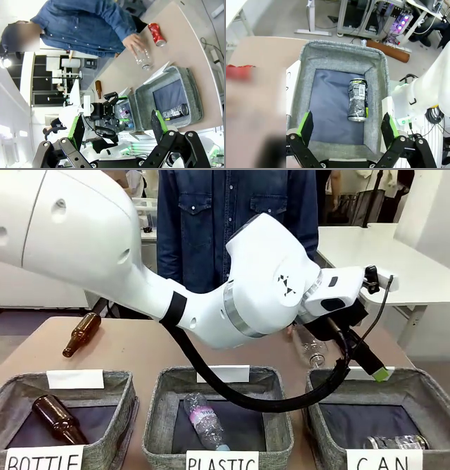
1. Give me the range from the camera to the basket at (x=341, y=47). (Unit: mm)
Depth: 319 millimeters.
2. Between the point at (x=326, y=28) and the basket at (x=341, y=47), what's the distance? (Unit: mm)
The distance is about 1432 millimeters.
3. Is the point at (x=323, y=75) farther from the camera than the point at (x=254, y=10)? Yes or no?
No
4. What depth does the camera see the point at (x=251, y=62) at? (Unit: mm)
That's 370 millimeters.
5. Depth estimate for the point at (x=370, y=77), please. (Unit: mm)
Roughly 375 millimeters.
